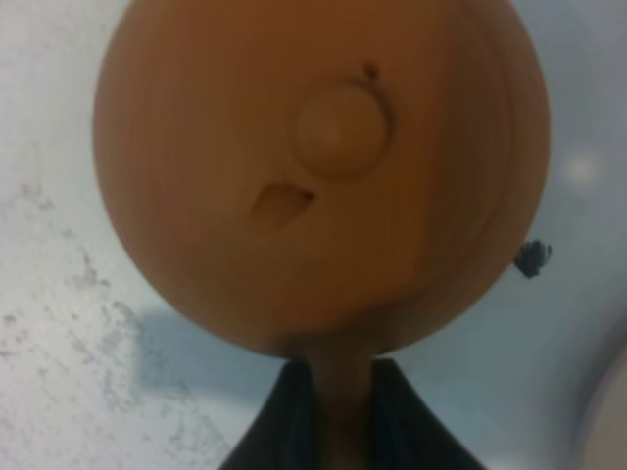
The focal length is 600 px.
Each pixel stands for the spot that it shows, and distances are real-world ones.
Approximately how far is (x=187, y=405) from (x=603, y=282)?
4.48 inches

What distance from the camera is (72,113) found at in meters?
0.145

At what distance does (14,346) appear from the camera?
0.493ft

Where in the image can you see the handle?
(335, 401)

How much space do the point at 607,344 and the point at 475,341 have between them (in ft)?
0.117

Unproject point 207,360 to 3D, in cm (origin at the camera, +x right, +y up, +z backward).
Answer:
(-2.8, -3.2, -15.3)

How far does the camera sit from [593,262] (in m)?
0.159

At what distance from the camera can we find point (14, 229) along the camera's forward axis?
5.80 inches

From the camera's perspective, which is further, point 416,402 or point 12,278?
point 12,278

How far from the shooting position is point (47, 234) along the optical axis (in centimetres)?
14.7

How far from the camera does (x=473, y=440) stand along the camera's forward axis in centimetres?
16.2

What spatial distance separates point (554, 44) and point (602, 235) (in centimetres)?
5.1

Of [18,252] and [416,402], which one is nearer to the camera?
[416,402]

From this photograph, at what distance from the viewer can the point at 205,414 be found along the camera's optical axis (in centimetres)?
15.5

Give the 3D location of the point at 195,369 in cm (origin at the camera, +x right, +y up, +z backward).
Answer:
(-3.1, -3.4, -15.3)

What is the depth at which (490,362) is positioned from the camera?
0.525ft
